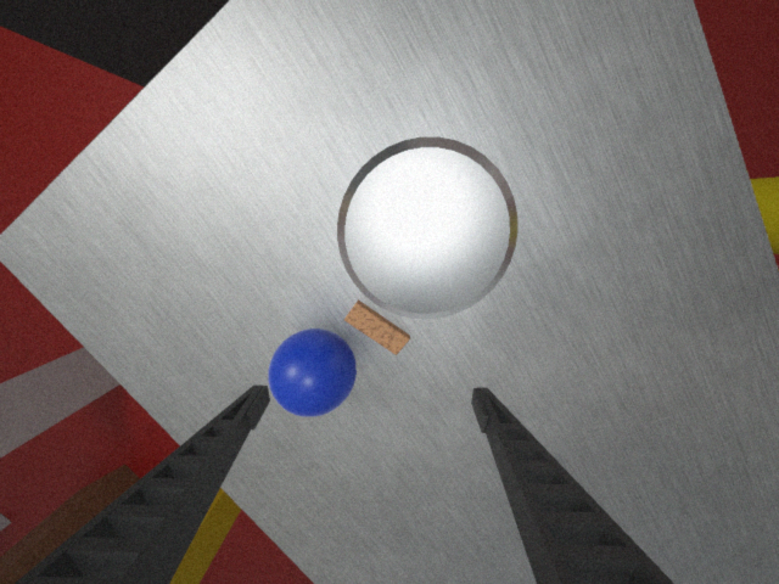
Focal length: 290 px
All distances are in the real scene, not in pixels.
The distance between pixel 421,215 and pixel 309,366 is 14.0 cm.
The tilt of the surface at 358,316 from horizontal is 1 degree.
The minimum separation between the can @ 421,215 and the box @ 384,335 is 4.9 cm.
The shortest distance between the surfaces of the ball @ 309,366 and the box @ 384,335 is 1.3 cm.
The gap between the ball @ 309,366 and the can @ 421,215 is 7.4 cm.
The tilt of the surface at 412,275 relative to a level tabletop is 0 degrees.
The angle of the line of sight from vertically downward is 18 degrees.
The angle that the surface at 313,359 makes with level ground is 50 degrees.
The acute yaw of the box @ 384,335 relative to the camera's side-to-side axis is 35 degrees.
